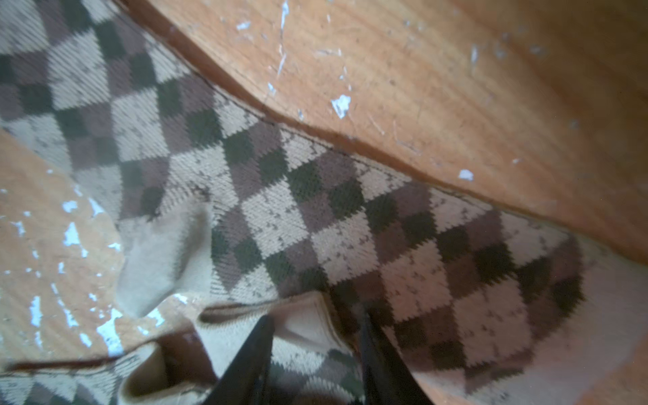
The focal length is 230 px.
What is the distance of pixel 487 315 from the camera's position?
10.1 cm

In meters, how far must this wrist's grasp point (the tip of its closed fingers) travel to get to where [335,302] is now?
0.018

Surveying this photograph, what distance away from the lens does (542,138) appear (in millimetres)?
87

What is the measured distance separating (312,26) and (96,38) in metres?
0.097

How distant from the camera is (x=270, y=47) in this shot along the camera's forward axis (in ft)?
0.308

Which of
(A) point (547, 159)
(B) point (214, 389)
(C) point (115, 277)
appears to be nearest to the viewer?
(B) point (214, 389)

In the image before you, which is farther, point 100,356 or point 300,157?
point 100,356

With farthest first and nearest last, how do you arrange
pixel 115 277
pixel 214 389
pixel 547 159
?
pixel 115 277, pixel 547 159, pixel 214 389

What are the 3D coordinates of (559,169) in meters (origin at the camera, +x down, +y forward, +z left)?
(-0.010, 0.088, -0.094)

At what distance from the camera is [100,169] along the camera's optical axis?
108mm

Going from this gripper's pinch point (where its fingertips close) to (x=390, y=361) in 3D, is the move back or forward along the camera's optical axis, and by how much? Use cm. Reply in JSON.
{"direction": "back", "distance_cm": 2.6}

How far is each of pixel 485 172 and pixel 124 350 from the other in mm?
201

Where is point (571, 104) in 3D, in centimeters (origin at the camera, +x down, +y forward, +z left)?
(-3.2, 8.3, -9.3)

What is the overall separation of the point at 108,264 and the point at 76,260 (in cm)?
2.4

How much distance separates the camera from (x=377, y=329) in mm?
84

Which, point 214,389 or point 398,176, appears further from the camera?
point 398,176

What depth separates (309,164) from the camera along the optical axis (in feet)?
0.338

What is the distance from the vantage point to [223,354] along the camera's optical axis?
12.4 cm

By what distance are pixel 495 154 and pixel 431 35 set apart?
50 millimetres

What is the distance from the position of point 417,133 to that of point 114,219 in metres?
0.153

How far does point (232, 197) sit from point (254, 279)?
4.0 cm

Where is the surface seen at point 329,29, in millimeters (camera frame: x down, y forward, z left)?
(-62, 90, -5)

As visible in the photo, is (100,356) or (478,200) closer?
(478,200)

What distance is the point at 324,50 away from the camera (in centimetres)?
9.2

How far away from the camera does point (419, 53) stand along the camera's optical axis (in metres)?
0.087

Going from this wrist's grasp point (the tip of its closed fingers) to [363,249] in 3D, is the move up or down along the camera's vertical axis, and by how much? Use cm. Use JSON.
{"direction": "up", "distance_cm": 2.8}

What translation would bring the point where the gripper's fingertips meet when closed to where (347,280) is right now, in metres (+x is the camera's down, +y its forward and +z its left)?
(-0.014, 0.013, -0.014)
